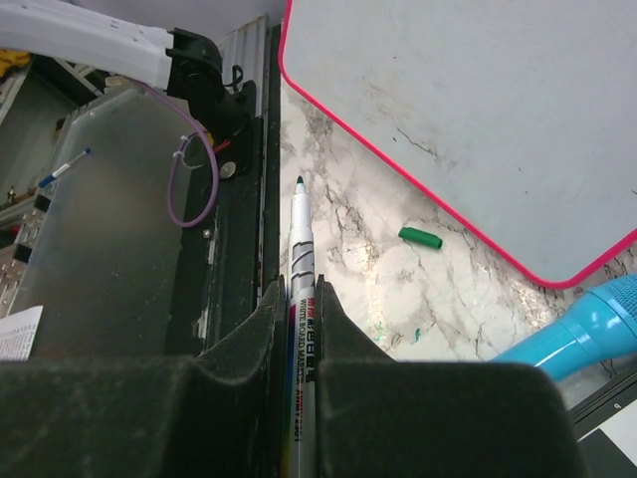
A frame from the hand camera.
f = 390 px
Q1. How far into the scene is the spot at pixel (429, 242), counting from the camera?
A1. 37.5 cm

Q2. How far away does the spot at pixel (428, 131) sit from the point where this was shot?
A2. 32.4 cm

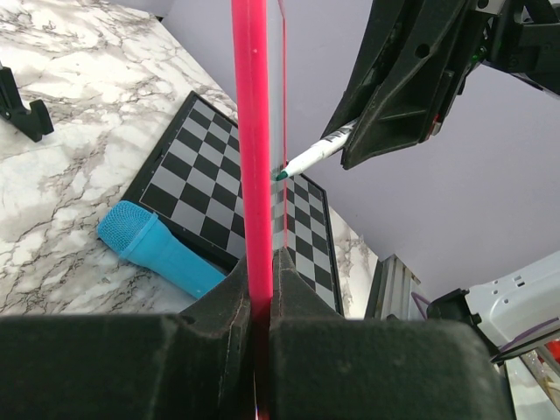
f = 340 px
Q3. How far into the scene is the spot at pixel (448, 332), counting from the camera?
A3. 3.4 cm

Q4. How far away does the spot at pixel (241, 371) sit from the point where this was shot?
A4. 6.5 cm

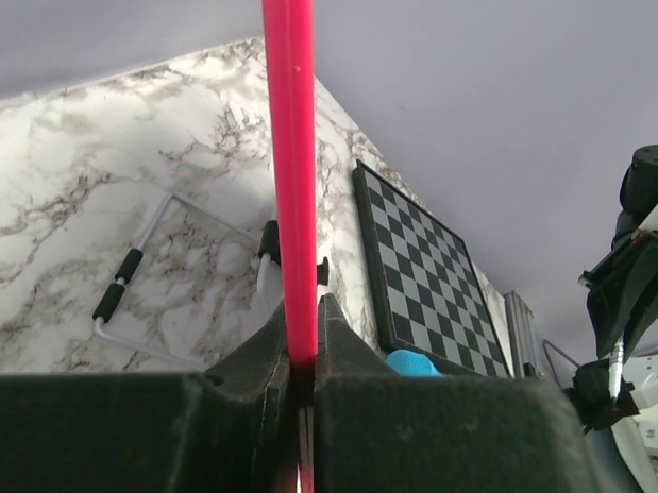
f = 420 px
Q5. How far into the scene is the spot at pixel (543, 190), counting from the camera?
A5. 81.1 cm

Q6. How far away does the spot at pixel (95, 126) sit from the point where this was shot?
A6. 34.2 cm

